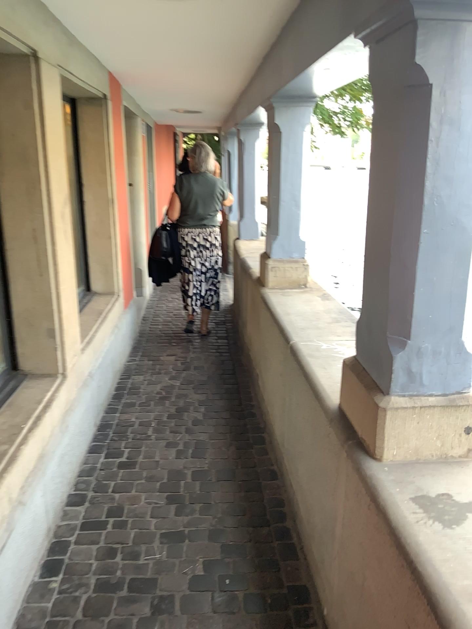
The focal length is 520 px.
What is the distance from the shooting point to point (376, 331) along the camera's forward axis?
1.38 m

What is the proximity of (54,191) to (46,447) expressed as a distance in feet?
3.61

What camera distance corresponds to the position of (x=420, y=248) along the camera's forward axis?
127cm

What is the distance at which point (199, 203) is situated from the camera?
431 centimetres

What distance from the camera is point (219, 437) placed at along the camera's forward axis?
291 centimetres

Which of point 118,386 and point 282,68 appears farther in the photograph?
point 118,386

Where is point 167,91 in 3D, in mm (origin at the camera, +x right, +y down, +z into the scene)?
(-571, -1823, 4410)

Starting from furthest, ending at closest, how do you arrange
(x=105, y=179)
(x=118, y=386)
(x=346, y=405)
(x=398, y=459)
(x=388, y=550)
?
(x=105, y=179), (x=118, y=386), (x=346, y=405), (x=398, y=459), (x=388, y=550)

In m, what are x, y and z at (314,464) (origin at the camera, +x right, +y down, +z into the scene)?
(0.27, 0.54, 1.80)

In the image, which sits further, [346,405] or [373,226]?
[346,405]

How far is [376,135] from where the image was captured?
130 cm

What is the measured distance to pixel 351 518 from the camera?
54.5 inches

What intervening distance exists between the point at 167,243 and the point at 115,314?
788 millimetres

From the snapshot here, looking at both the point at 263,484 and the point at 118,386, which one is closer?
the point at 263,484

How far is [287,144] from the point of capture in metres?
3.05

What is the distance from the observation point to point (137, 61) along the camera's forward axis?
3.31m

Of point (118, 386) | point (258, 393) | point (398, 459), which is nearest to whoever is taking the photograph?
point (398, 459)

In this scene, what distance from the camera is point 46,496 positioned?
83.2 inches

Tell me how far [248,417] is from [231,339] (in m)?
1.42

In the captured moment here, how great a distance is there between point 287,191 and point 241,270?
1067 millimetres

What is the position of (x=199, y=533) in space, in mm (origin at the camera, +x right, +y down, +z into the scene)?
(-147, 923, 2143)

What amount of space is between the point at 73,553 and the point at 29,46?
1.99m

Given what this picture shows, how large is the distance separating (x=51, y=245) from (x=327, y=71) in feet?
4.45
